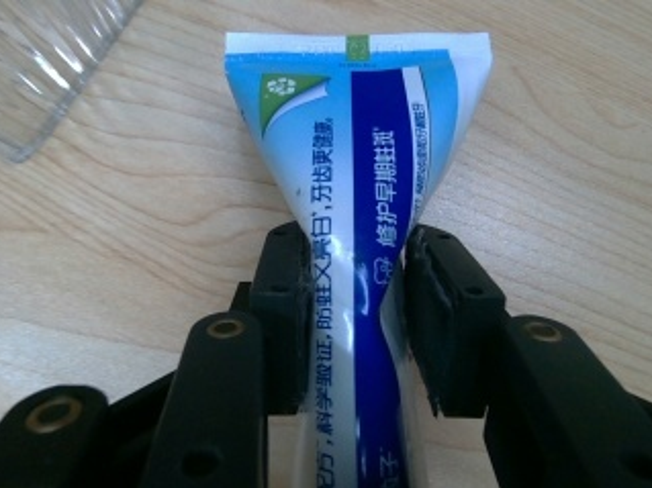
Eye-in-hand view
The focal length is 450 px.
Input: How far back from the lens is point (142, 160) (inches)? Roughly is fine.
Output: 5
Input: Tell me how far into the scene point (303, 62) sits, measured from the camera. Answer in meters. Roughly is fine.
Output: 0.09
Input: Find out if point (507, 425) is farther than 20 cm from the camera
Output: Nope
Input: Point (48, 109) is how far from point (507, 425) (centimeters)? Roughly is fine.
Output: 12
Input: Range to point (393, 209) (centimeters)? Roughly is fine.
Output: 8
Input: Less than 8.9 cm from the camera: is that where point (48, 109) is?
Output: Nope
